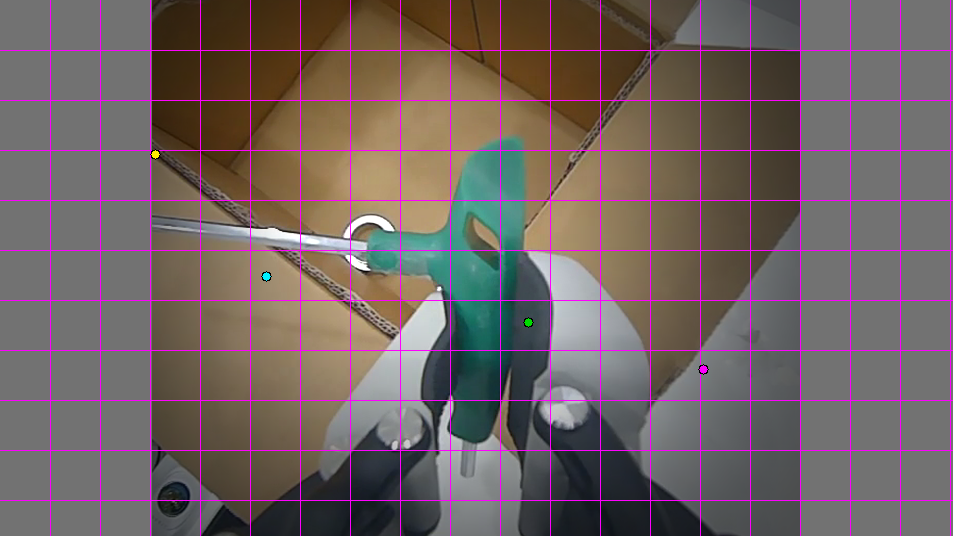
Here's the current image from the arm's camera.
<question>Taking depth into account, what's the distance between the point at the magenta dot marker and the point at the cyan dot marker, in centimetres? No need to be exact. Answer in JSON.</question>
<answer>{"value_cm": 34}</answer>
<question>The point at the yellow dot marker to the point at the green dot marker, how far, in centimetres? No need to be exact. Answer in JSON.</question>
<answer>{"value_cm": 32}</answer>
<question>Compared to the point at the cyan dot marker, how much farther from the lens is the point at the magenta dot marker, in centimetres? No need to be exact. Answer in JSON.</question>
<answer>{"value_cm": 12}</answer>
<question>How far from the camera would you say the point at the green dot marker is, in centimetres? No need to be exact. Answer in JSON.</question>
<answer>{"value_cm": 11}</answer>
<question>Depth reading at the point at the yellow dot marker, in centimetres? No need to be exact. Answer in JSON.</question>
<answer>{"value_cm": 32}</answer>
